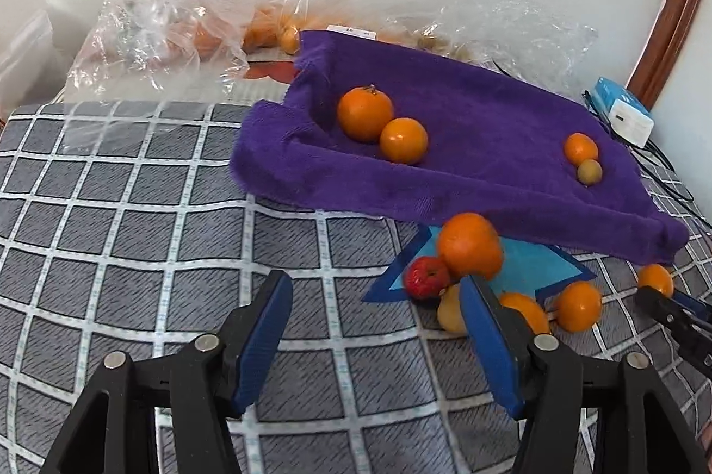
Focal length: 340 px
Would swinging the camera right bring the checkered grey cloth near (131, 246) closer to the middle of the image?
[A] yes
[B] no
B

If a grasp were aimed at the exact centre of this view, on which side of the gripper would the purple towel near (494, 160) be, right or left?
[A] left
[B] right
B

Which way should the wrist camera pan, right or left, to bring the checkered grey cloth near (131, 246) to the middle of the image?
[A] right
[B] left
B

